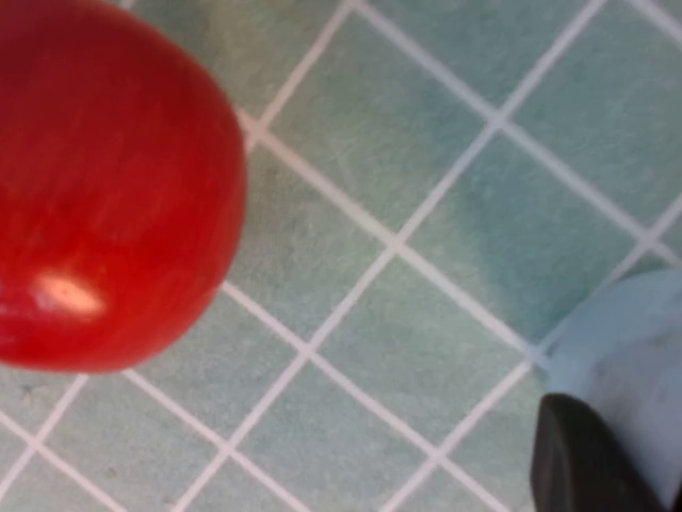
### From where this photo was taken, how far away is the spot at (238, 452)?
209 mm.

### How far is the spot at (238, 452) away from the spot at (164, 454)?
25 mm.

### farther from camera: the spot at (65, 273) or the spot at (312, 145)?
The spot at (312, 145).

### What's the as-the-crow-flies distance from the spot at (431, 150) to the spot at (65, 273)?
103 mm.

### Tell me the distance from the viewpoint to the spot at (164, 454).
213 mm.

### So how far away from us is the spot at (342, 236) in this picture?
190 mm.

